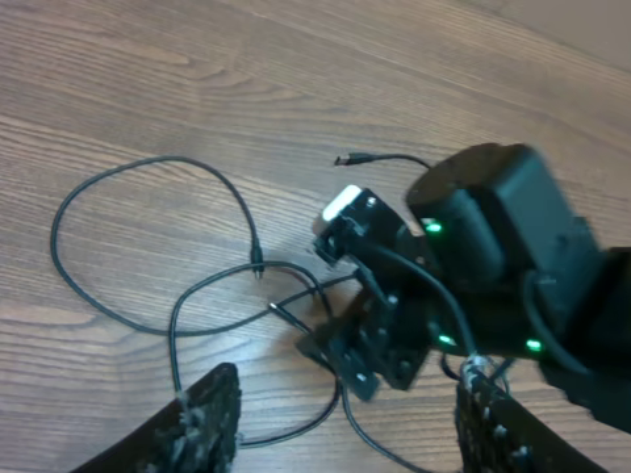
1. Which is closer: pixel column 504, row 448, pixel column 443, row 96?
pixel column 504, row 448
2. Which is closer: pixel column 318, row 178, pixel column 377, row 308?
pixel column 377, row 308
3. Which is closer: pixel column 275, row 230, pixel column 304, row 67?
pixel column 275, row 230
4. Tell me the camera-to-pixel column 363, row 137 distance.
50.8cm
